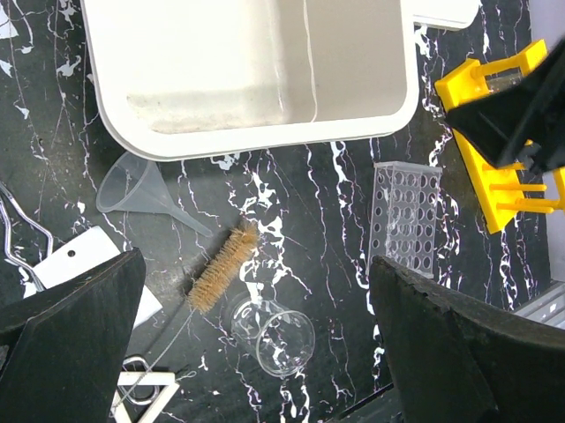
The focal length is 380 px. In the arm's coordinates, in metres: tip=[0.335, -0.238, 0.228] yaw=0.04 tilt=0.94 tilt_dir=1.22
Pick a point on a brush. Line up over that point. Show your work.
Brush: pixel (234, 255)
Spot straight below the gripper: (146, 227)
Gap right in the image ≈ 0.076 m
Gap up in the image ≈ -0.026 m
Image right, in the arm's axes = (cos(yaw), sin(yaw)) = (cos(0.04), sin(0.04)) = (0.999, 0.040)
Image up, in the arm's axes = (-sin(yaw), cos(yaw)) = (-0.040, 0.999)
Move = gap right × image right + gap up × image up = 0.076 × (0.999, 0.040) + (-0.026) × (-0.040, 0.999) = (0.077, -0.023) m
New position = tip + move = (0.335, -0.238) + (0.077, -0.023) = (0.412, -0.261) m
Distance to move = √(0.077² + (-0.023)²) = 0.080 m
Lined up already (within 0.02 m)? 0.080 ≥ 0.02, so no
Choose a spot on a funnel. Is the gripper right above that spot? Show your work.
Funnel: pixel (124, 178)
Spot straight below the gripper: (146, 227)
Gap right in the image ≈ -0.019 m
Gap up in the image ≈ 0.043 m
Image right, in the arm's axes = (cos(yaw), sin(yaw)) = (cos(0.04), sin(0.04)) = (0.999, 0.040)
Image up, in the arm's axes = (-sin(yaw), cos(yaw)) = (-0.040, 0.999)
Move = gap right × image right + gap up × image up = -0.019 × (0.999, 0.040) + 0.043 × (-0.040, 0.999) = (-0.021, 0.042) m
New position = tip + move = (0.335, -0.238) + (-0.021, 0.042) = (0.314, -0.196) m
Distance to move = √((-0.021)² + 0.042²) = 0.047 m
Lined up (within 0.02 m)? 0.047 ≥ 0.02, so no
